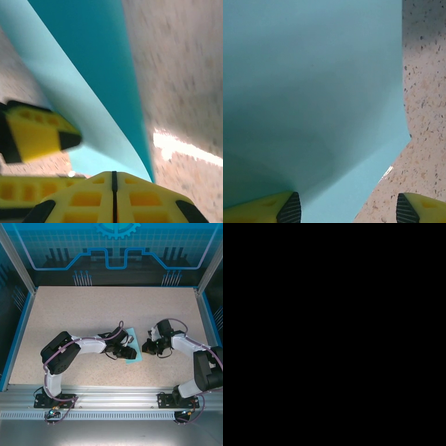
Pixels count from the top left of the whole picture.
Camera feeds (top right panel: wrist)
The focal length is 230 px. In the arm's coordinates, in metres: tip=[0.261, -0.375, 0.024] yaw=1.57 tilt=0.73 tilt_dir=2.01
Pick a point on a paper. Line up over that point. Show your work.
Paper: at (275, 85)
Spot straight below the gripper: (328, 189)
Error right in the image ~ -0.023 m
Error up in the image ~ 0.048 m
Image right, in the arm's axes = (cos(yaw), sin(yaw)) = (cos(1.57), sin(1.57)) = (0.001, 1.000)
Image up, in the arm's axes = (-sin(yaw), cos(yaw)) = (-1.000, 0.001)
Move = error right * image right + error up * image up = -0.023 * (0.001, 1.000) + 0.048 * (-1.000, 0.001) = (-0.048, -0.023) m
Target = tip + move = (0.261, -0.375) + (-0.048, -0.023) = (0.213, -0.398) m
Length of the move = sqrt((-0.048)**2 + (-0.023)**2) = 0.053 m
Lined up to begin with (within 0.02 m)? 0.053 >= 0.02, so no
